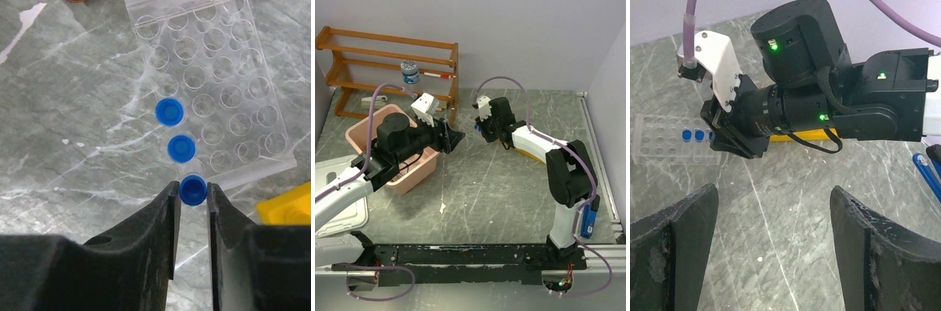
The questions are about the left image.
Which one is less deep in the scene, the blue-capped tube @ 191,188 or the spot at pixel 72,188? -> The blue-capped tube @ 191,188
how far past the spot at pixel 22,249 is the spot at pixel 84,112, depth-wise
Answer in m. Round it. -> ~0.18 m
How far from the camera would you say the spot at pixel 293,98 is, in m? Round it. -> ~0.21 m
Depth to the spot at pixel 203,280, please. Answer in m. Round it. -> ~0.22 m
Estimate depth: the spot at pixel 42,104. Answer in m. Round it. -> ~0.22 m
